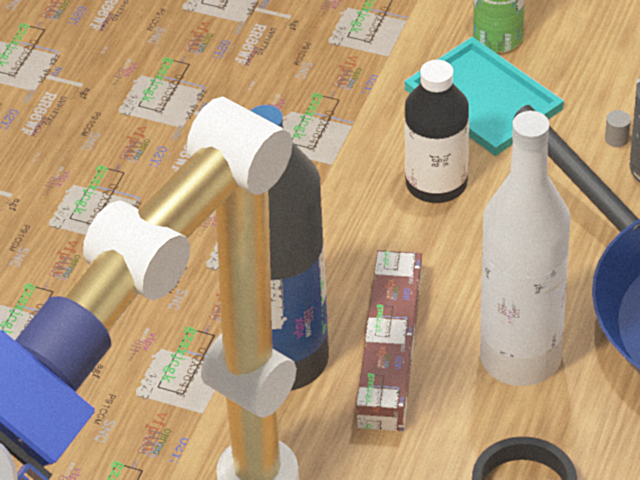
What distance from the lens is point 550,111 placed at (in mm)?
2369

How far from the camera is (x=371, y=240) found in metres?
2.27

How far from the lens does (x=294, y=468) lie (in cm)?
204.5

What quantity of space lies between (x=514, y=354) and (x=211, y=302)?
0.98 meters

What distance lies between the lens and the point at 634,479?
2.07 metres

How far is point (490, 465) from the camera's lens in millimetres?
2069

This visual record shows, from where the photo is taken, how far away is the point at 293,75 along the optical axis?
3.33m

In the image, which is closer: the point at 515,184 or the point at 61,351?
the point at 61,351

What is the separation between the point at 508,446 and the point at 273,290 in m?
0.25

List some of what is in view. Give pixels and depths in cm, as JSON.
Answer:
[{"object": "cap", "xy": [617, 128], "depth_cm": 232.6}, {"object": "tray", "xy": [493, 93], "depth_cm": 240.1}]

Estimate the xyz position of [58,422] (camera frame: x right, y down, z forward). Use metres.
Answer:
(-0.187, 0.131, 1.669)

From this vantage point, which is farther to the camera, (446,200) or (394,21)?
(394,21)

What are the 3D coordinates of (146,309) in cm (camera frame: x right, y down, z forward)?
(-22.6, 9.1, 303.7)

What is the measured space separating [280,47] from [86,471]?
31.17 inches

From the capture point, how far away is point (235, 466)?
2030mm

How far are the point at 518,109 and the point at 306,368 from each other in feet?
1.36

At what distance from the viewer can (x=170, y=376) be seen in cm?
295.9

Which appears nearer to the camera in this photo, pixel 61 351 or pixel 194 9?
pixel 61 351
